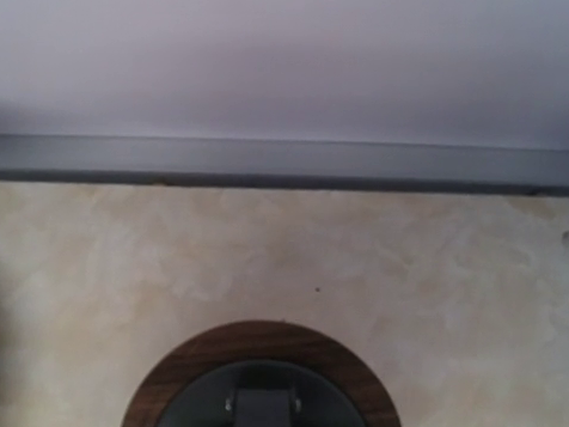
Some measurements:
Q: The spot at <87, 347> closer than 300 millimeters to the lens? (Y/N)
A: Y
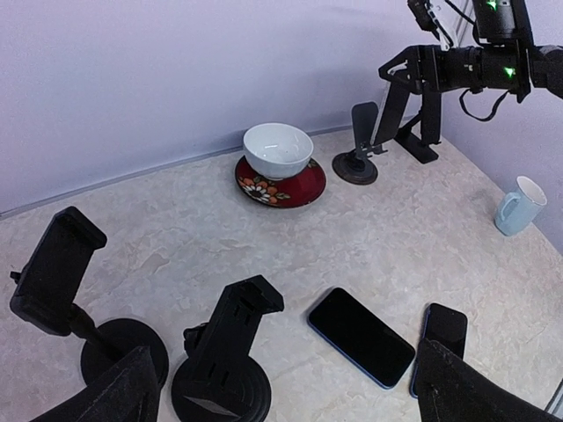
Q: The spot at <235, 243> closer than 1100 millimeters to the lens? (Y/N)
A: Y
